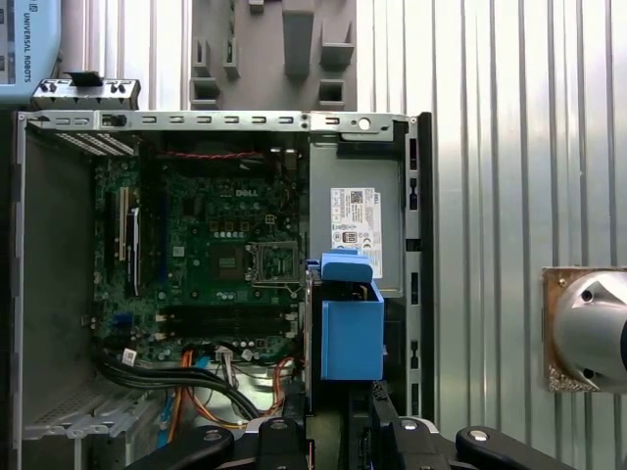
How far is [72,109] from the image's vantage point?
0.35m

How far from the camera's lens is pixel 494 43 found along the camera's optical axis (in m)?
0.50

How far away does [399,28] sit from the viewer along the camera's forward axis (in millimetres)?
498

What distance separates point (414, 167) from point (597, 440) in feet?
1.49

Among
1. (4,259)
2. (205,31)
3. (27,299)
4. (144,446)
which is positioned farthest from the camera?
(205,31)

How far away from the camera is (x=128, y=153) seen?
44.0 centimetres

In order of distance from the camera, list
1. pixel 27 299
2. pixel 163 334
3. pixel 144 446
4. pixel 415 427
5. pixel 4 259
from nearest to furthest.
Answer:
pixel 415 427, pixel 4 259, pixel 27 299, pixel 144 446, pixel 163 334

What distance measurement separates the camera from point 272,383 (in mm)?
423

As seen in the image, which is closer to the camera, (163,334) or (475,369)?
(163,334)

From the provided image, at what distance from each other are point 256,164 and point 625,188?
0.48 meters

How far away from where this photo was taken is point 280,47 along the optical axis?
0.48 metres

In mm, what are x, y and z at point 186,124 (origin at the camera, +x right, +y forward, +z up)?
(-102, 310, 92)

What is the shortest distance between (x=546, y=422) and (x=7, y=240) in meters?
0.62

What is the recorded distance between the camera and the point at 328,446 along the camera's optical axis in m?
0.13

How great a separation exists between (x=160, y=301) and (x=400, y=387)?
0.29m

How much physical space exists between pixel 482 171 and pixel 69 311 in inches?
20.15

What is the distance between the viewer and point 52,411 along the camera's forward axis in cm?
35.7

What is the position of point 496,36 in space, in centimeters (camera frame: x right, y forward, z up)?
(23.9, 50.2, 26.6)

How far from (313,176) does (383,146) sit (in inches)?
2.50

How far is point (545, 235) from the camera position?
19.52 inches

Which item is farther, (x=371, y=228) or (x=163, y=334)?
(x=163, y=334)

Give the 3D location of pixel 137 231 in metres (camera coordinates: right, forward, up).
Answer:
(-0.178, 0.389, 0.008)

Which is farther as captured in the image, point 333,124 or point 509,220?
point 509,220
